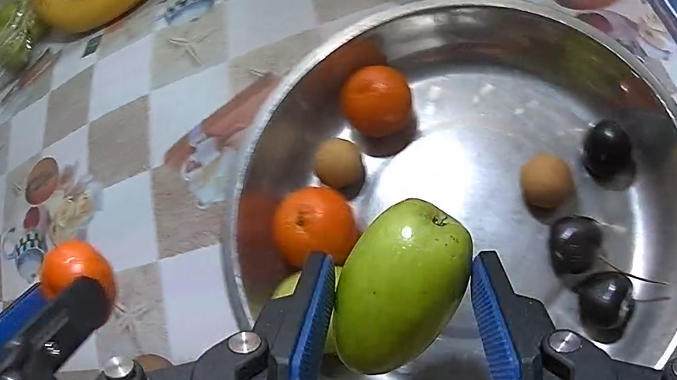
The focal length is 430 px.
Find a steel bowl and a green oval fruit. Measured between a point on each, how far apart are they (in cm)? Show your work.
Steel bowl: at (509, 80), depth ≈ 23.1 cm
Green oval fruit: at (406, 273), depth ≈ 10.8 cm
Offset across the image ≈ 9.5 cm
Depth offset = 23.1 − 10.8 = 12.3 cm
Total distance = √(offset across the image² + depth offset²) = √(9.5² + 12.3²) = 15.5 cm
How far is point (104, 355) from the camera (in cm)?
20.0
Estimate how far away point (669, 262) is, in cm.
16.9
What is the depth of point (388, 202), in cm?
21.7
